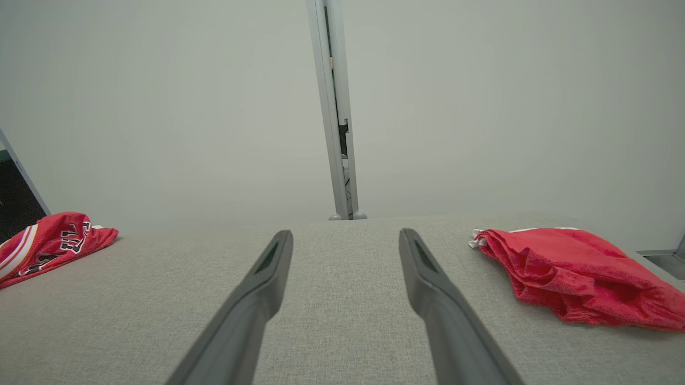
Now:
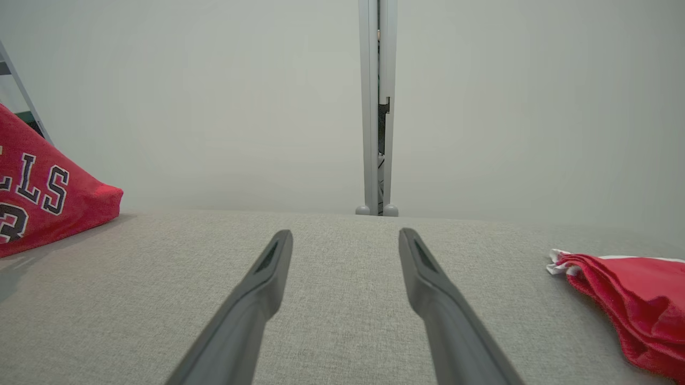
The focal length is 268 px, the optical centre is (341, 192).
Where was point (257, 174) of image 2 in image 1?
[236, 194]
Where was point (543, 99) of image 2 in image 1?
[475, 111]
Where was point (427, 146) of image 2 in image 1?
[385, 157]
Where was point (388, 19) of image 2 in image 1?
[341, 53]
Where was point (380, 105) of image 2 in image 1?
[339, 125]
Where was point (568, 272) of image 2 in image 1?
[480, 244]
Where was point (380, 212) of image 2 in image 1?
[350, 218]
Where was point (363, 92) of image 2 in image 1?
[325, 115]
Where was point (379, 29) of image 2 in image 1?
[331, 59]
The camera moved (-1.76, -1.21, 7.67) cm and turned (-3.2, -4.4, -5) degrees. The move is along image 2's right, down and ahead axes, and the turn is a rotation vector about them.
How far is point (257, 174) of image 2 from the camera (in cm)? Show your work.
In image 1: (236, 194)
Lens distortion: small
Corrected for the turn = (236, 194) rotated by (3.2, 4.4, 5) degrees = (260, 171)
Shift in x = 260 − 257 = 3 px, too small to triangulate
Estimated depth ≈ 71.2 cm
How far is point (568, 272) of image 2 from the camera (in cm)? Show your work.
In image 1: (480, 244)
Lens distortion: too large to triangulate
Estimated depth ≈ 23.3 cm
